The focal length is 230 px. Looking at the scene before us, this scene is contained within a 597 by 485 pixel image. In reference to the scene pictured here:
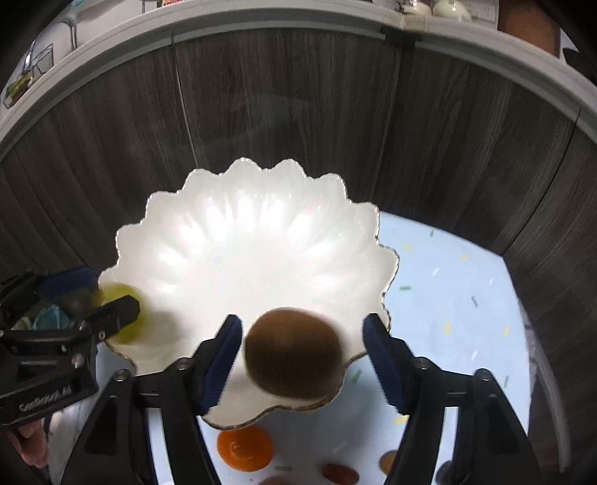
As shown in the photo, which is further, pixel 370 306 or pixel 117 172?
pixel 117 172

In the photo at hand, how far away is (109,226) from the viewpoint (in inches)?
15.01

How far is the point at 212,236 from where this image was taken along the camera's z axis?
27.4 cm

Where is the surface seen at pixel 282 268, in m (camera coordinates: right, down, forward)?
(-0.021, 0.012, 0.257)

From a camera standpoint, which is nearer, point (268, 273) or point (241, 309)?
point (241, 309)

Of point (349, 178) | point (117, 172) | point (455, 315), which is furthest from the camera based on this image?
point (349, 178)

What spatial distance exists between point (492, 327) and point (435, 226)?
29.1 centimetres

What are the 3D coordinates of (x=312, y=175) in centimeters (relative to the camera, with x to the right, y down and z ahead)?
(2.5, -19.3, 51.7)

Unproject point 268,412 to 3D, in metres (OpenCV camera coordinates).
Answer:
(-0.021, 0.099, 0.122)

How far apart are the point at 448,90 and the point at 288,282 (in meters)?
0.433

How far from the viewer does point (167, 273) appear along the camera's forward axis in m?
0.234

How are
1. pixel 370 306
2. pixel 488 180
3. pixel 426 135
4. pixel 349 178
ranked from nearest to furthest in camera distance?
1. pixel 370 306
2. pixel 488 180
3. pixel 426 135
4. pixel 349 178

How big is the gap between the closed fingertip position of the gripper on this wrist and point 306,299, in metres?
0.102

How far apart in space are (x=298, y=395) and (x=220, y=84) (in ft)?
1.422

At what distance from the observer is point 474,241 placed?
13.68 inches

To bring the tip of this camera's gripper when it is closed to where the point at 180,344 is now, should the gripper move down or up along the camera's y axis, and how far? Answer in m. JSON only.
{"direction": "down", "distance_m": 0.047}

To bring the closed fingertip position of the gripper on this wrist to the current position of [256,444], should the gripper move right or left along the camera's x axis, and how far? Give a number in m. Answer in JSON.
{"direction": "left", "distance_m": 0.035}

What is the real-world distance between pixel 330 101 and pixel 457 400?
0.490m

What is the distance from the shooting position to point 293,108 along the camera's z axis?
1.220ft

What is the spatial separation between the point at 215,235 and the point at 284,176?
0.114 metres

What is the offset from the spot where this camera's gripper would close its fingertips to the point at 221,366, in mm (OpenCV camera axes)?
(-32, 6, -51)

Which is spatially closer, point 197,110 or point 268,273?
point 268,273

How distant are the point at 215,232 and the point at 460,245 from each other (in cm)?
34.6

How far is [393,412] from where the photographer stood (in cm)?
16.2

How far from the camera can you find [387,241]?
11.23 inches

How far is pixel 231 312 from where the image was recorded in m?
0.218

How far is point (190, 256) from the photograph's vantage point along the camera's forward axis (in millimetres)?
257
